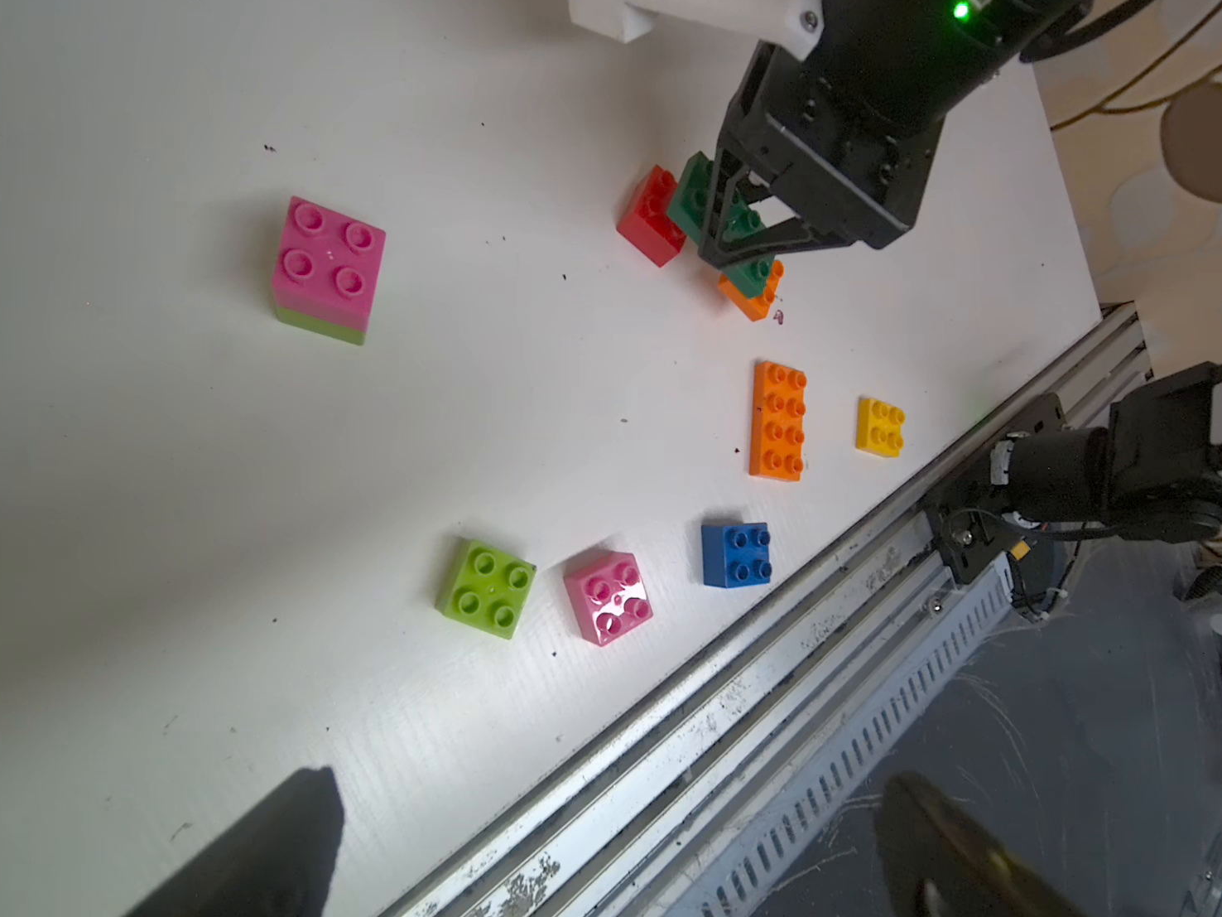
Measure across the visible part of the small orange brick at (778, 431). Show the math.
Real size: about 6.2 cm
Opposite edges: (775, 478), (783, 366)
Size in pixels = sqrt((783 - 775)^2 + (478 - 366)^2) = 112 px
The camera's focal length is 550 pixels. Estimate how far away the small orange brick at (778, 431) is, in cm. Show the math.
Distance from the camera = focal length * real size / size in pixels = 550 * 6.2 / 112 = 30.4 cm
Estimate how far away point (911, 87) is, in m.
0.179
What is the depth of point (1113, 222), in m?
0.557
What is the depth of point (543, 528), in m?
0.264
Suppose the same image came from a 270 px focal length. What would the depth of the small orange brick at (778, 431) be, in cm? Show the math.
Distance from the camera = focal length * real size / size in pixels = 270 * 6.2 / 112 = 14.9 cm
